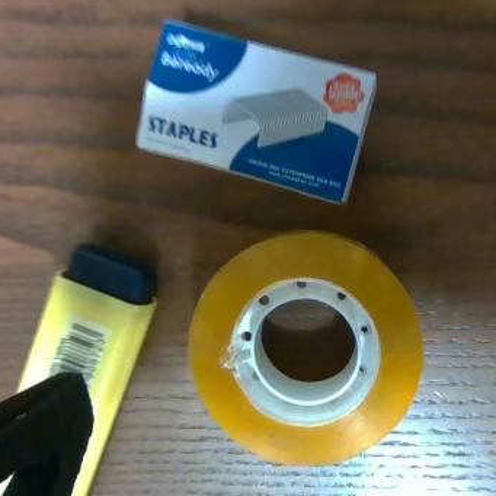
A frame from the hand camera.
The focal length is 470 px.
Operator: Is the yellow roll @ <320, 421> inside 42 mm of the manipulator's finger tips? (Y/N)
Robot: Y
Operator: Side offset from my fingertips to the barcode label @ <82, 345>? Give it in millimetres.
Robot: Left by 56 mm
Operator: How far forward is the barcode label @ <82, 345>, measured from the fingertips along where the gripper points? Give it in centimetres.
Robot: 2 cm
